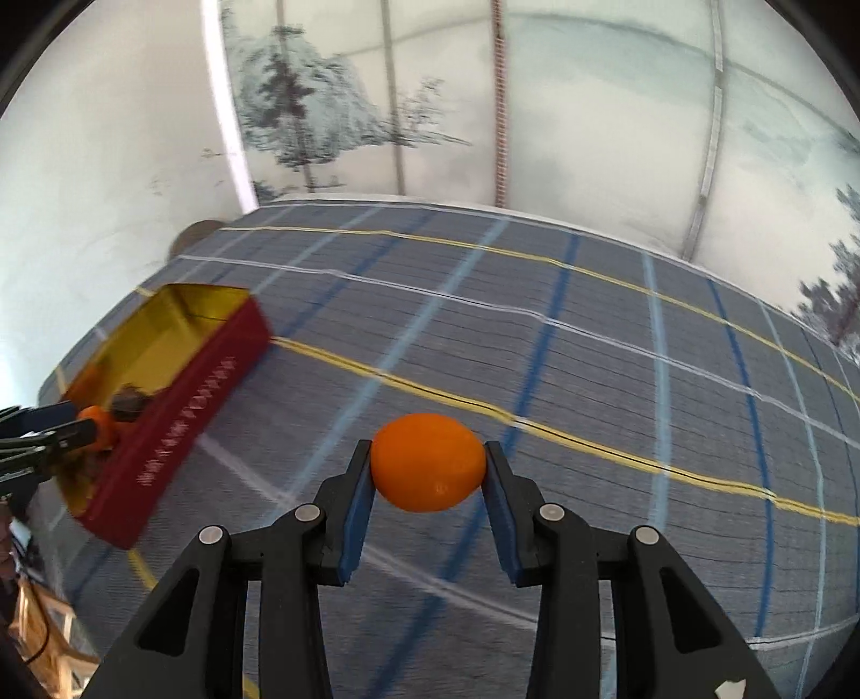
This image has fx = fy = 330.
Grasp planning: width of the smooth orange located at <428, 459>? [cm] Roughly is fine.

4cm

